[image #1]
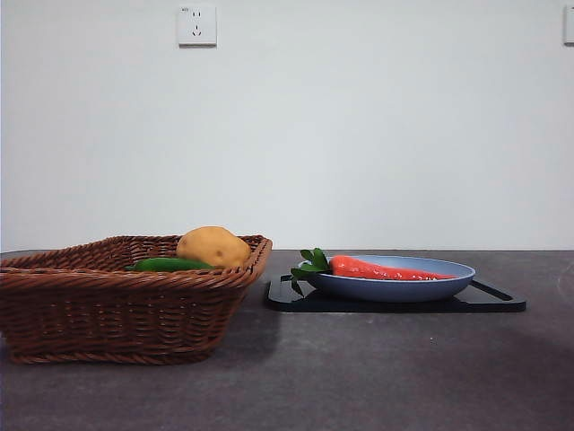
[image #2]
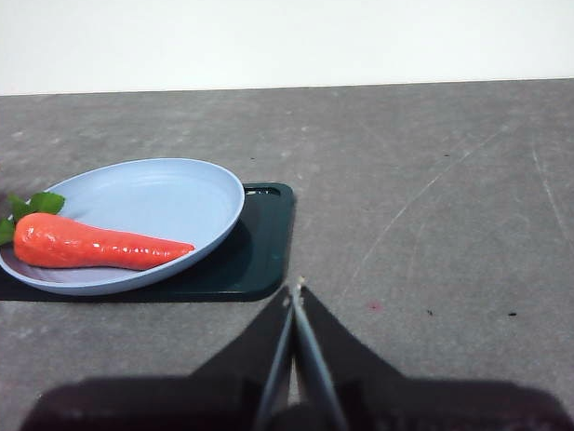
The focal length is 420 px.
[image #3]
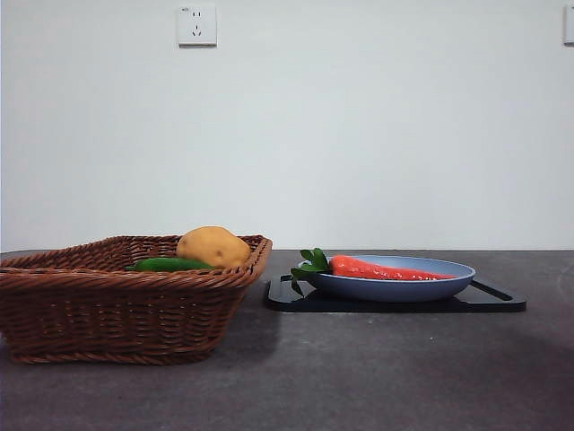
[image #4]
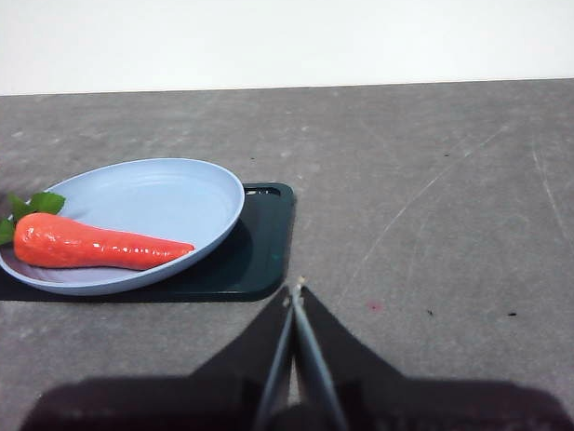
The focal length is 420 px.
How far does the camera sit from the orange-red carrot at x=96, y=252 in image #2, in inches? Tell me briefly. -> Maybe 12.2 in.
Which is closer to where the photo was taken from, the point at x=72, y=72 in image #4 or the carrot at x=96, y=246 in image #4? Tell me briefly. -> the carrot at x=96, y=246 in image #4
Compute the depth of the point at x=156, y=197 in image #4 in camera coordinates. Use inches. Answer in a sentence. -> The point at x=156, y=197 in image #4 sits about 16.4 in away.
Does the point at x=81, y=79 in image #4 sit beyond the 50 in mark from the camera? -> no
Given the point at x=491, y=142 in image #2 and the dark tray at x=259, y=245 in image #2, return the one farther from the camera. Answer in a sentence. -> It's the point at x=491, y=142 in image #2.
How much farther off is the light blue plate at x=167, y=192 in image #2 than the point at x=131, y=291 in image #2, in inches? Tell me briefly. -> About 4.4 in further away.
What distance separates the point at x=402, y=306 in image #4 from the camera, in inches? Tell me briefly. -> Roughly 11.2 in.
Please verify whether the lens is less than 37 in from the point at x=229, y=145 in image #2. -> yes
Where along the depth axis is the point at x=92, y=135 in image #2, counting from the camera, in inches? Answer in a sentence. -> The point at x=92, y=135 in image #2 sits about 23.5 in away.
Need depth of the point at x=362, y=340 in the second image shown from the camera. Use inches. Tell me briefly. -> Depth: 10.4 in.
